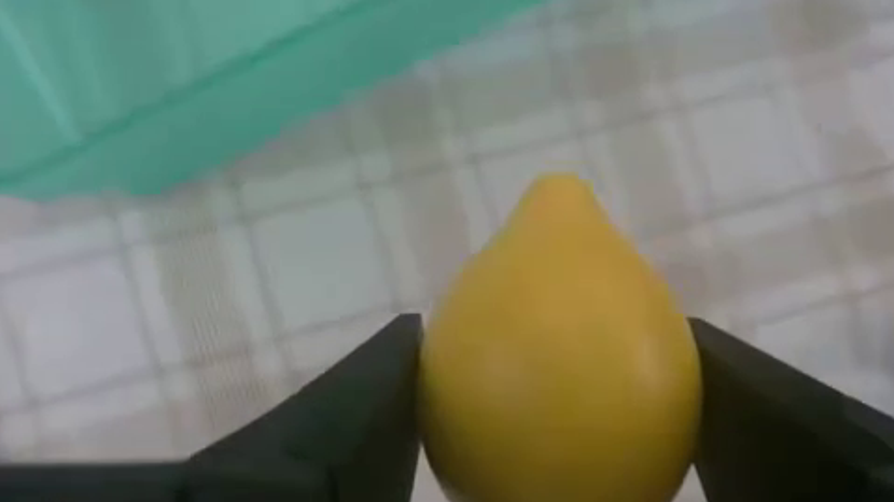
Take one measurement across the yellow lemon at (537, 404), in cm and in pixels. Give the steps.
Physical size ≈ 4.5 cm
Edge pixels: (439, 482), (674, 297)
Size in the image = √((674 - 439)² + (482 - 297)²) = 299 px
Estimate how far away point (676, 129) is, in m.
0.206
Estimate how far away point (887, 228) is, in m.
0.209
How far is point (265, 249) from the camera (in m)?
0.184
